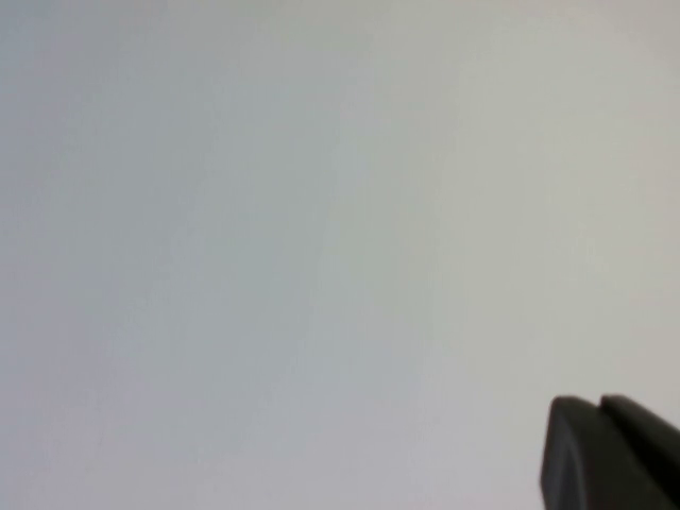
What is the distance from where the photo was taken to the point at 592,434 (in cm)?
9.7

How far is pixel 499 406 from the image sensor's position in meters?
0.520

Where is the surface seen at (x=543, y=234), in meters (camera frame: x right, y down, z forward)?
(0.172, -0.023, 0.522)

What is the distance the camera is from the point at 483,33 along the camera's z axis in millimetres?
521

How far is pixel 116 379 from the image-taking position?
20.32 inches

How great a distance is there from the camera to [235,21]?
20.34 inches

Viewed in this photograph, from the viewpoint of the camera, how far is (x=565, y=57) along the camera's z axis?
522 millimetres

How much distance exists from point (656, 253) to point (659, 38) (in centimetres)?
17.4

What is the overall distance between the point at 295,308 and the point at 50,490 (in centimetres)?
24.3

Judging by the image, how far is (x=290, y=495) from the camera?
520 mm

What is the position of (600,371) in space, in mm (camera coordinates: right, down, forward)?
(217, 88, 521)

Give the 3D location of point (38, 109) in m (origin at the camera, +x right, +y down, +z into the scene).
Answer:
(-0.233, -0.122, 0.515)

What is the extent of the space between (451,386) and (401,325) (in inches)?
2.49

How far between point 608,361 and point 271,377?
0.891 feet

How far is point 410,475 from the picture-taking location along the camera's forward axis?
1.704 ft

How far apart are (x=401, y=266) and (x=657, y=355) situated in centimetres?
21.8

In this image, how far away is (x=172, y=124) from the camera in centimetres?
51.7

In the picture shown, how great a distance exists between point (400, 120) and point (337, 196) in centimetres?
7.9
